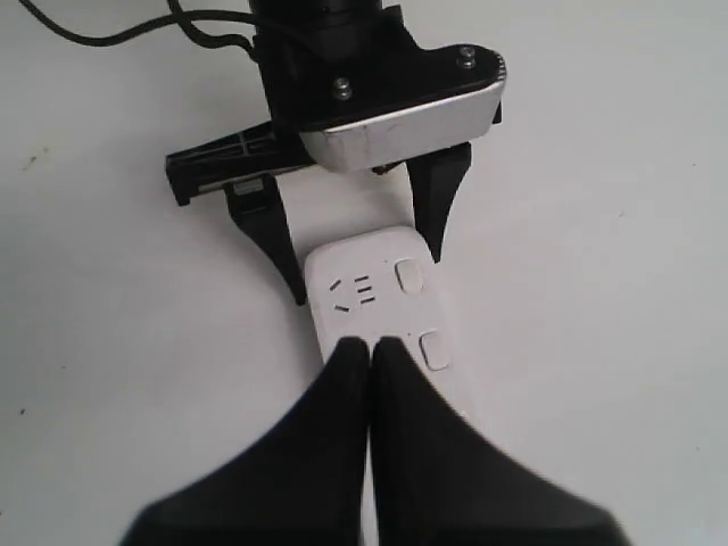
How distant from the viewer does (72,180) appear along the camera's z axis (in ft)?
1.206

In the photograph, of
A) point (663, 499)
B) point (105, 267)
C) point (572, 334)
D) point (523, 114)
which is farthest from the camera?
point (523, 114)

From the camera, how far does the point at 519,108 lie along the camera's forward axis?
38.5 centimetres

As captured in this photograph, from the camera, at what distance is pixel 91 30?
16.68 inches

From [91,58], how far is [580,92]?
349 millimetres

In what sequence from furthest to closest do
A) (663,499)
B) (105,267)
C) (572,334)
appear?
(105,267)
(572,334)
(663,499)

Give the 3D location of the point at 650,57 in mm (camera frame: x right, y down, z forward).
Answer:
(204, -136, 402)

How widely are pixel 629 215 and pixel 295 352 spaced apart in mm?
220

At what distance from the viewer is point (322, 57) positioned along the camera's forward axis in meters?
0.218

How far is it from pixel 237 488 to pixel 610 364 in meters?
0.290

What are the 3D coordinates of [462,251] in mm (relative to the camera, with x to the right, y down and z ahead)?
(60, 1, 340)

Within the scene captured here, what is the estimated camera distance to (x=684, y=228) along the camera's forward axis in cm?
34.3

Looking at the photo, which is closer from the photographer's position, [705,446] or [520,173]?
[705,446]

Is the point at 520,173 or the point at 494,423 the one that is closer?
the point at 494,423

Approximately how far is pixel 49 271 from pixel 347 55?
236 mm

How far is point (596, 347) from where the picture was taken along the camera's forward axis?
1.027ft

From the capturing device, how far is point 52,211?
1.175ft

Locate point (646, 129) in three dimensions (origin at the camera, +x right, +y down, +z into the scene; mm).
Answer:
(188, -80, 375)

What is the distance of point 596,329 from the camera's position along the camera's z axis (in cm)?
31.8

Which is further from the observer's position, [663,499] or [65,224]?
[65,224]

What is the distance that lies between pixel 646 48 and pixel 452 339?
273 millimetres

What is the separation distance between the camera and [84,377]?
1.025ft

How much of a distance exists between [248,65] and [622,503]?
1.169 ft
